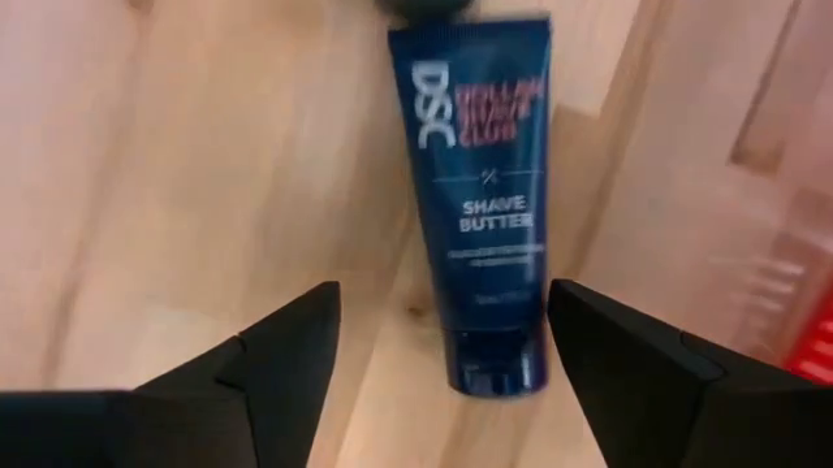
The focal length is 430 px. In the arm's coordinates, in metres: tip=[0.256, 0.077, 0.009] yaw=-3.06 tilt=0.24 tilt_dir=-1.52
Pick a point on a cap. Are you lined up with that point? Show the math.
Cap: pixel (496, 359)
Going straight down, the gripper lands at: (456, 306)
Error right in the picture ≈ 0.009 m
Error up in the picture ≈ -0.011 m
Picture right, in the arm's axes = (cos(yaw), sin(yaw)) = (cos(-3.06), sin(-3.06)) = (-0.997, -0.082)
Picture up, in the arm's axes = (-sin(yaw), cos(yaw)) = (0.082, -0.997)
Move = error right × picture right + error up × picture up = 0.009 × (-0.997, -0.082) + (-0.011) × (0.082, -0.997) = (-0.010, 0.010) m
New position = tip + move = (0.256, 0.077) + (-0.010, 0.010) = (0.246, 0.087) m
Distance to move = √((-0.010)² + 0.010²) = 0.014 m
Lined up (within 0.02 m)? 0.014 < 0.02, so yes
